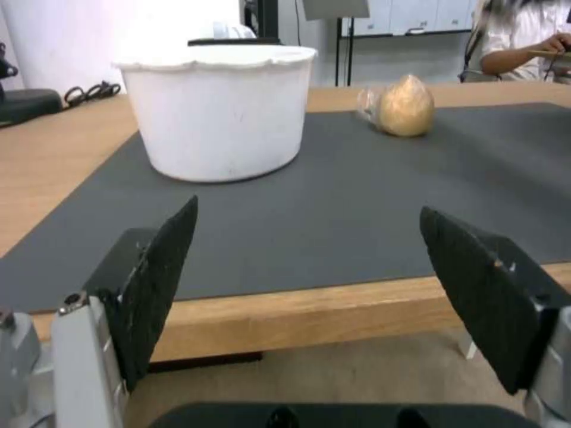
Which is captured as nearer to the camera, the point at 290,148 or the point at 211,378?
the point at 290,148

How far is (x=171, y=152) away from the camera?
28.5 cm

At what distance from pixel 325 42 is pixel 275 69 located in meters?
2.787

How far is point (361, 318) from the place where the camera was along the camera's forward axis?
7.13 inches

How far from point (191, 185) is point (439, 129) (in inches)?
14.24

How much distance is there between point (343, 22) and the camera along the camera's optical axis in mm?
2518

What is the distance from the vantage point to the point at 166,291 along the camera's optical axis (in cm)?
10.3

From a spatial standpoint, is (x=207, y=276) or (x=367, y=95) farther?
(x=367, y=95)

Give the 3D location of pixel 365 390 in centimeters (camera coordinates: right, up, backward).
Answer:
(29.4, -48.0, -104.4)

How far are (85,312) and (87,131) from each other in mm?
490

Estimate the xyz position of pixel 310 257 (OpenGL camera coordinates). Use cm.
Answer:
(1.8, -2.2, -20.7)

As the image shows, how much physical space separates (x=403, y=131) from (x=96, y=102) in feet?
2.109

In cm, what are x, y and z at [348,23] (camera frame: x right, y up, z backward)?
(54.8, 123.8, -247.9)

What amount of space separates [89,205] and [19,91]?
51.9 cm

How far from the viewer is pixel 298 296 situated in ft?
0.594

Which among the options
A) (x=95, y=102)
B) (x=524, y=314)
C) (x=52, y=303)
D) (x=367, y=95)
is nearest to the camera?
(x=524, y=314)

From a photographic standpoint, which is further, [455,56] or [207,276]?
[455,56]

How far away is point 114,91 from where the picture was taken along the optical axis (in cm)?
69.9

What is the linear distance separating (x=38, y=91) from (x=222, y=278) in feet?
2.117

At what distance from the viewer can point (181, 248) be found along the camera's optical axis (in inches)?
4.54

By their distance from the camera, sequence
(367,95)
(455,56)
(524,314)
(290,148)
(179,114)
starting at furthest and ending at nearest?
(455,56) → (367,95) → (290,148) → (179,114) → (524,314)

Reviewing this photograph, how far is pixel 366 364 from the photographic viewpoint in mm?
1122

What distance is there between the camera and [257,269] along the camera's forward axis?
19.8 centimetres
